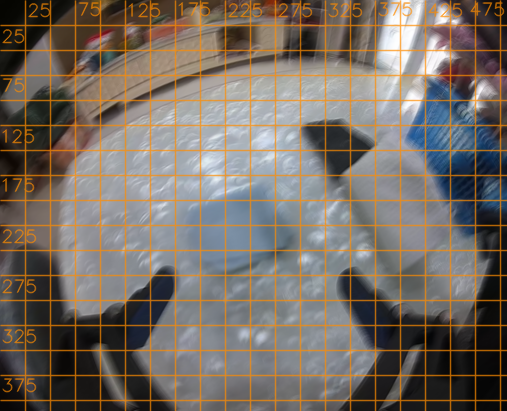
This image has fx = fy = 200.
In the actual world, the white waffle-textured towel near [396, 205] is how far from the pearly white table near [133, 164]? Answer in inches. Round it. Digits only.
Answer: 13
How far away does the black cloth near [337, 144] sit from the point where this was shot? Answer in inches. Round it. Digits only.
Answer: 9
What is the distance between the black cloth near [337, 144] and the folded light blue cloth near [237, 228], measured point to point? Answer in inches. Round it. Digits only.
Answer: 7
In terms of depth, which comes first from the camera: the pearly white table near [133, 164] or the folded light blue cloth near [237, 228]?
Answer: folded light blue cloth
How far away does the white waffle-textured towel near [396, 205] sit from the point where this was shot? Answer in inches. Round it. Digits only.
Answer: 6
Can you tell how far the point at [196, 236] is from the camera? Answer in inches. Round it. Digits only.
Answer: 7
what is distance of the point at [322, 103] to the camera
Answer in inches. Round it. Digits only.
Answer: 11
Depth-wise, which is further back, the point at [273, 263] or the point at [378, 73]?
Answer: point at [378, 73]
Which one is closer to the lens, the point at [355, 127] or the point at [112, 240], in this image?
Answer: point at [112, 240]
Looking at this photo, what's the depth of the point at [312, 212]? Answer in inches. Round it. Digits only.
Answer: 8
